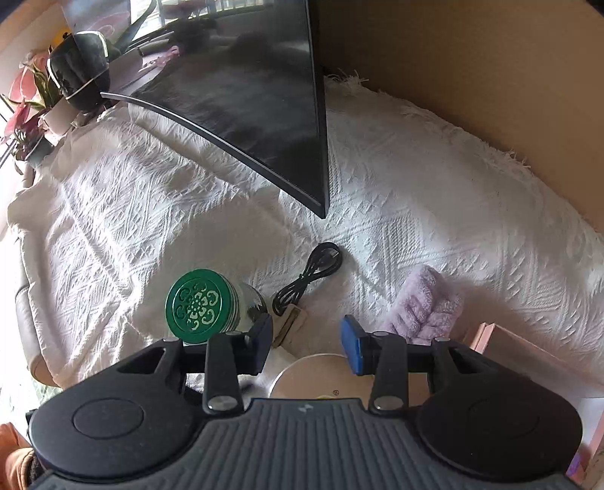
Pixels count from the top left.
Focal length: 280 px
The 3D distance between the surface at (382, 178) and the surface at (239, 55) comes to 16.9 centimetres.
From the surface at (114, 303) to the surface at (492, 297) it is 43.9 centimetres.
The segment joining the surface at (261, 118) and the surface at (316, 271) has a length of 16.1 centimetres.
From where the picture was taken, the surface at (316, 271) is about 28.8 centimetres away.
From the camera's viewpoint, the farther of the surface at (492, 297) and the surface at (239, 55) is the surface at (492, 297).
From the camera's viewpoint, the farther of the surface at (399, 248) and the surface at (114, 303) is the surface at (114, 303).
